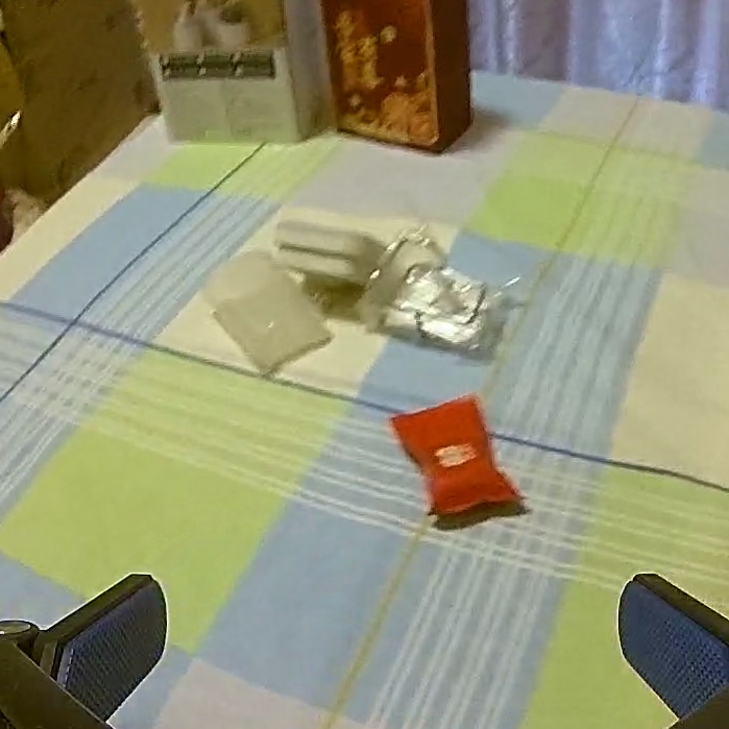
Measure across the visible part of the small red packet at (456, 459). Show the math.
Actual span ≈ 3.7 cm
Edge pixels: (423, 474), (490, 444)
Span in pixels = sqrt((490 - 423)^2 + (474 - 444)^2) = 73 px
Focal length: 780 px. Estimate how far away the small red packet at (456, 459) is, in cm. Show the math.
Distance from the camera = focal length * actual span / span in pixels = 780 * 3.7 / 73 = 39.5 cm
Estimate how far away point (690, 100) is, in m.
1.426
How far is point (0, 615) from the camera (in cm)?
34.5
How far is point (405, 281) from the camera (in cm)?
46.1
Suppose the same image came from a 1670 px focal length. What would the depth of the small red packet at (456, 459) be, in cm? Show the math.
Distance from the camera = focal length * actual span / span in pixels = 1670 * 3.7 / 73 = 84.6 cm
